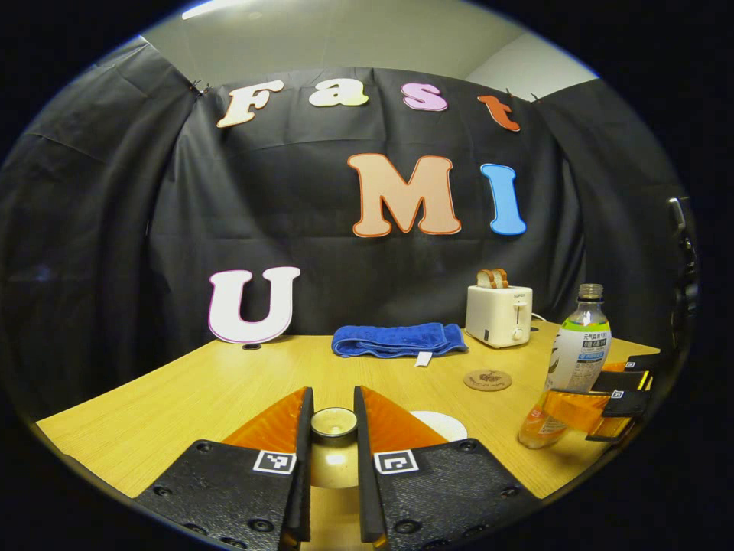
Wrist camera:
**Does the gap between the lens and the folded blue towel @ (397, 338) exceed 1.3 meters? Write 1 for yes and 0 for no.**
0

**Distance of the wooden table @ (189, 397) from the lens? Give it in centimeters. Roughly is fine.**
27 centimeters.

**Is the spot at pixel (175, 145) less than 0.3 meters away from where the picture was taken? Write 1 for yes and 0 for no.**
0

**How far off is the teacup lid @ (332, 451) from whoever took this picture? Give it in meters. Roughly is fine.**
0.09 meters.

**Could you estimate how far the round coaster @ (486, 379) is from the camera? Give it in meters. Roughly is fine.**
0.41 meters.

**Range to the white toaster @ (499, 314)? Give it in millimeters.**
601 millimeters.

